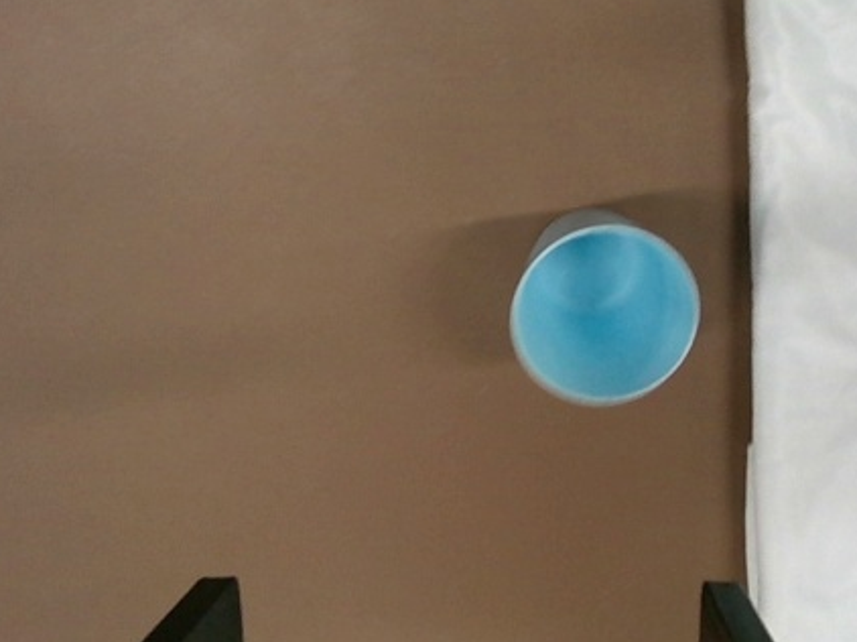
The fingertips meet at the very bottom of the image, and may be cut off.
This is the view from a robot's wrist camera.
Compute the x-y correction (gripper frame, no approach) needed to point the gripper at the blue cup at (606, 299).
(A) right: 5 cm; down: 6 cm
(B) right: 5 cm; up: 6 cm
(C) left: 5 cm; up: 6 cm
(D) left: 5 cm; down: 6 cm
(B)
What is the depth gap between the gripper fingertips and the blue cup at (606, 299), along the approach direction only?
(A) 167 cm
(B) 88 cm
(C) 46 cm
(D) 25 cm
(D)
